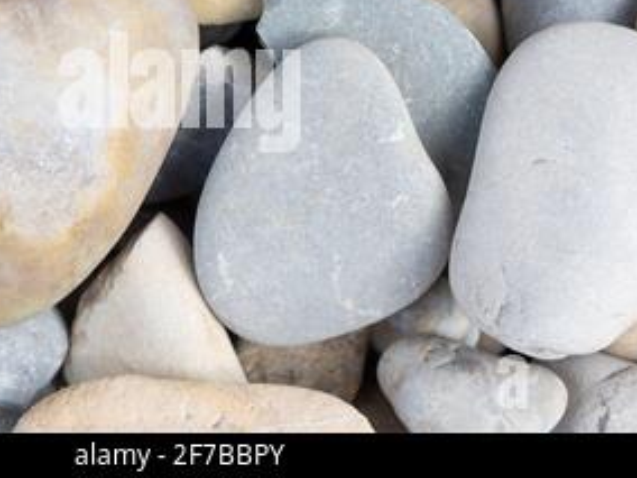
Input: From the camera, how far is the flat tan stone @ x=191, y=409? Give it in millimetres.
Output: 337 millimeters
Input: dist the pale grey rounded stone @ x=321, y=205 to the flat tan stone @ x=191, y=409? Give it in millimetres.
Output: 43 millimeters
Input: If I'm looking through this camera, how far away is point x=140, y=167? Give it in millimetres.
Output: 340 millimeters
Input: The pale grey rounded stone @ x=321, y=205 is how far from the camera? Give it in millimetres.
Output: 344 millimeters
